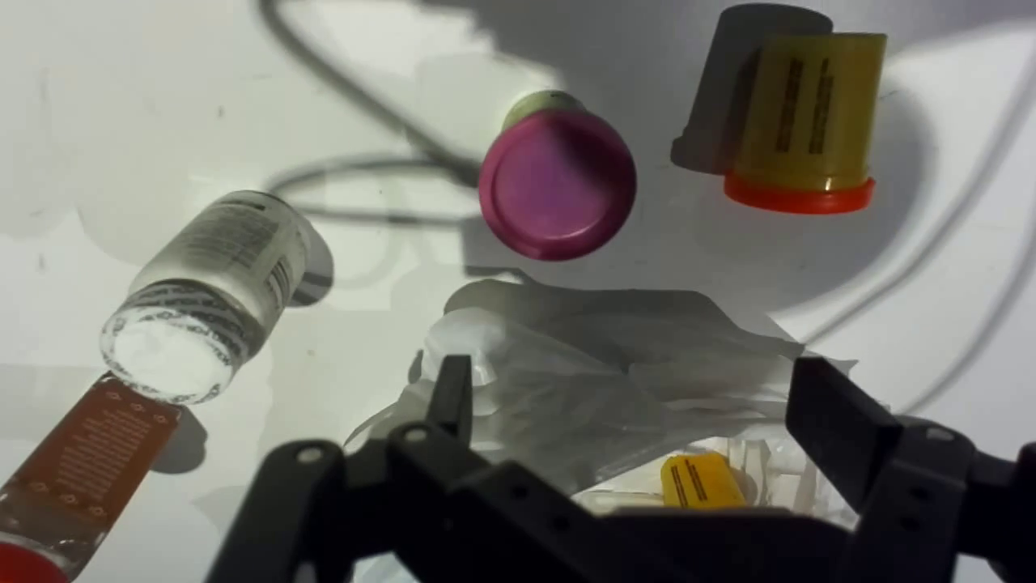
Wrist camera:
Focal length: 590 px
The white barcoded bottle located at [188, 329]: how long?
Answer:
9.0 cm
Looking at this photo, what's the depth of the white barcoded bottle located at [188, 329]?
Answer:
18.1 cm
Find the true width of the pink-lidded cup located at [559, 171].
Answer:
5.0 cm
